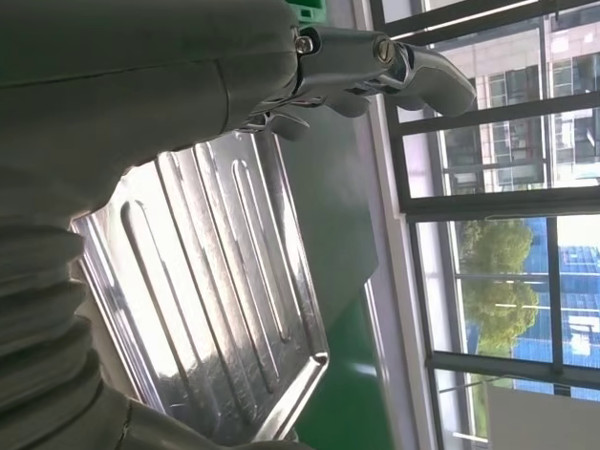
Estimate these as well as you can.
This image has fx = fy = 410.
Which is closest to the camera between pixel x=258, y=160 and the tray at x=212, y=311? the tray at x=212, y=311
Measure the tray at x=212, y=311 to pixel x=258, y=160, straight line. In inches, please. 5.3 in
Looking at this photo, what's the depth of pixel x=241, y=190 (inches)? 13.4 in
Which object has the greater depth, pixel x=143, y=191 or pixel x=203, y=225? pixel x=203, y=225
